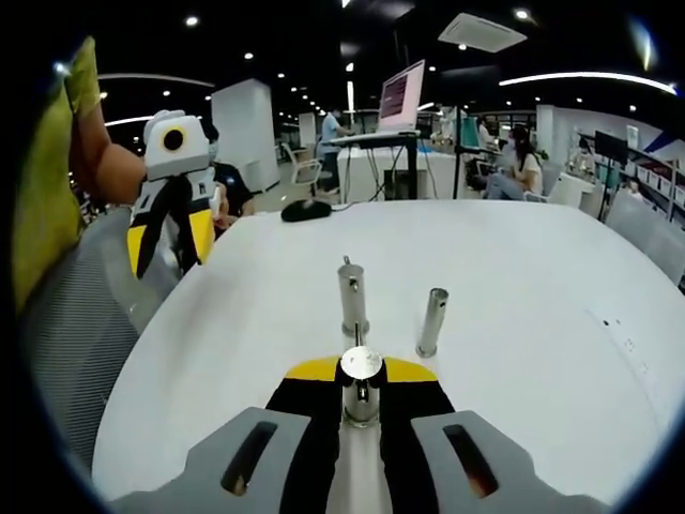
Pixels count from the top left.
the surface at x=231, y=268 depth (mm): 312
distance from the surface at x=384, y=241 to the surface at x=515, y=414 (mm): 300
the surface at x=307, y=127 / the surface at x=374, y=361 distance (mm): 6021
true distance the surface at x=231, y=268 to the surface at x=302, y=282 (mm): 132
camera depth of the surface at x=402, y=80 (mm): 577
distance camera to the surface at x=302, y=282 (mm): 273
